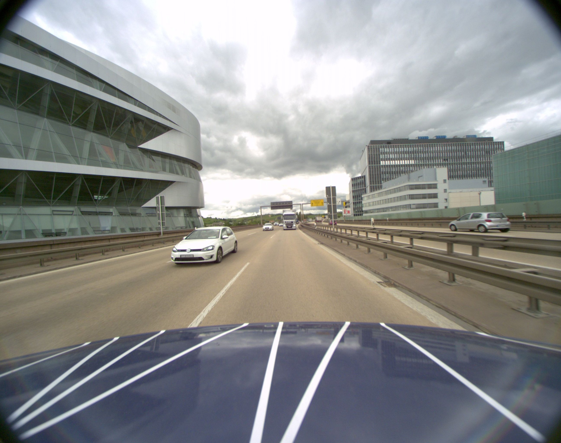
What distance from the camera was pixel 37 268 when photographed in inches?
328

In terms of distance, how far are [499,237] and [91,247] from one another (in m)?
23.1

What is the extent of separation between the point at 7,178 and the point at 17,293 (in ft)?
123

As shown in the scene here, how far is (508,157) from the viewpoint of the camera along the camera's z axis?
4175 centimetres

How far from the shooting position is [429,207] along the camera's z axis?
7466cm

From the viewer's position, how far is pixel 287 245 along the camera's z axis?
13.6 meters

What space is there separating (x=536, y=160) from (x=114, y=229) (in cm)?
8285

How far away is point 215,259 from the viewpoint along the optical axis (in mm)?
7478

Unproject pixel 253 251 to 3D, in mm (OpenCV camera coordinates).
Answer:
(-1623, 1626, 11496)

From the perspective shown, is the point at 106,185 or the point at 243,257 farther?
the point at 106,185

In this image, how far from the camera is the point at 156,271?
7335 millimetres

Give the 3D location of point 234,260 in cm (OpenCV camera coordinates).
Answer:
(-215, 166, 891)

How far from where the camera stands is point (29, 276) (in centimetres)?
691

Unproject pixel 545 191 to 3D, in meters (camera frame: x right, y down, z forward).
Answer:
(48.83, -5.99, 36.42)

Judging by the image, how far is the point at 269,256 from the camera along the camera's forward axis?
9.64 metres

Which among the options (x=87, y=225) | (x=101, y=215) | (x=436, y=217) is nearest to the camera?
(x=436, y=217)

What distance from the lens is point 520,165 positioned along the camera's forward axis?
131 ft

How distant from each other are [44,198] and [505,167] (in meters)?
85.9

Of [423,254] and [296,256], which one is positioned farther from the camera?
[296,256]

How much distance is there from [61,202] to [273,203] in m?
52.2

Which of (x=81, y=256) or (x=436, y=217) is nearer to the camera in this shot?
(x=81, y=256)

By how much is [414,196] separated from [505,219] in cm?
7206

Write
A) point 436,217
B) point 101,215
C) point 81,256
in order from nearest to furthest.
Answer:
point 81,256, point 436,217, point 101,215
